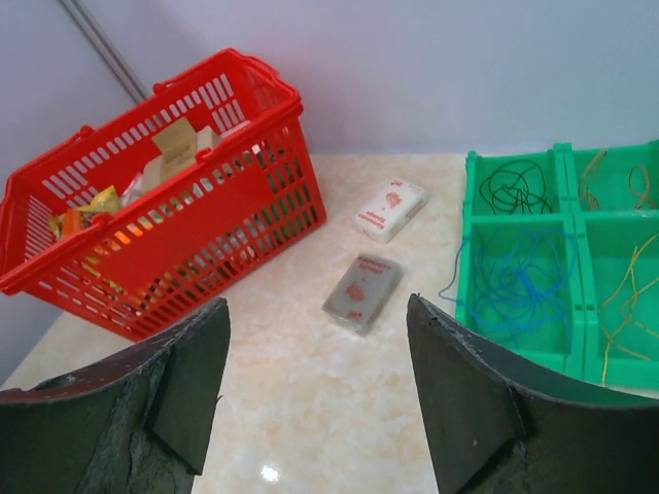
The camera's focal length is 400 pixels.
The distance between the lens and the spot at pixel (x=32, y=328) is 79 centimeters.
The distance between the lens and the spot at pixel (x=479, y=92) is 63 centimeters.
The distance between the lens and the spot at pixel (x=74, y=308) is 55 centimeters.
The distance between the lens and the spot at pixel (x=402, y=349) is 51 centimeters.
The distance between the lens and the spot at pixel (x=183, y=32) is 76 centimeters.
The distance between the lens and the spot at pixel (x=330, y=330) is 56 centimeters.
